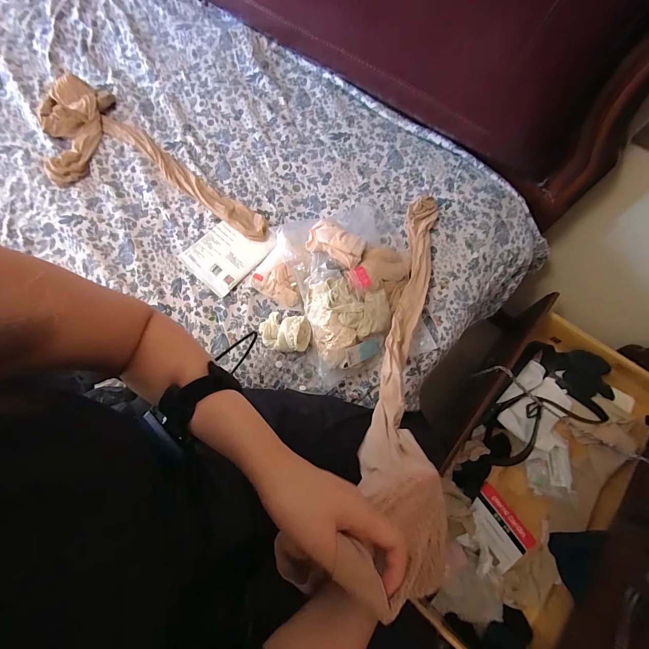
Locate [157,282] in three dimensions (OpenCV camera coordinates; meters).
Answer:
(-0.330, -0.084, 0.626)

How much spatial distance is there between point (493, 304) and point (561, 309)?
0.367m

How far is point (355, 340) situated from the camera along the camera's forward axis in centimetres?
53.7

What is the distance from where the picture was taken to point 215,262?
626 mm

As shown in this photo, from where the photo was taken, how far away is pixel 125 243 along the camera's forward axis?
0.655 meters

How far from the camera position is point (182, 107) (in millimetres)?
808

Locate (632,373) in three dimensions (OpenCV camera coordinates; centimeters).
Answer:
(86.5, 13.8, 88.8)

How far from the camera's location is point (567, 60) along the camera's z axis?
53.0 centimetres

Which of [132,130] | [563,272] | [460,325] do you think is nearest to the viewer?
[460,325]

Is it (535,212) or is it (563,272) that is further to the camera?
(563,272)

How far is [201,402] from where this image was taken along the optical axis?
0.286 metres

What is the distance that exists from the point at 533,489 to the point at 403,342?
0.671m

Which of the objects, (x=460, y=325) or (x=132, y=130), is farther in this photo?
(x=132, y=130)

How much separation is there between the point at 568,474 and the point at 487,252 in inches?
25.40

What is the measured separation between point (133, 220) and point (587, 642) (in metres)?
1.160

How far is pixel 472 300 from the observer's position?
2.136ft

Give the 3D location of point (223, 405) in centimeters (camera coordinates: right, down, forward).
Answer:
(-9.0, 7.2, 28.1)

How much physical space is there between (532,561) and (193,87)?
4.882ft

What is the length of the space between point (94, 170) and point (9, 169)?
206 millimetres

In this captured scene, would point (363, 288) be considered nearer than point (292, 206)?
Yes

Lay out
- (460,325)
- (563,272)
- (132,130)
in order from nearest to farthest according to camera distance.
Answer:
1. (460,325)
2. (132,130)
3. (563,272)

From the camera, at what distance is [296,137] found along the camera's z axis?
752 mm

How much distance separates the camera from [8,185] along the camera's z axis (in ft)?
2.361
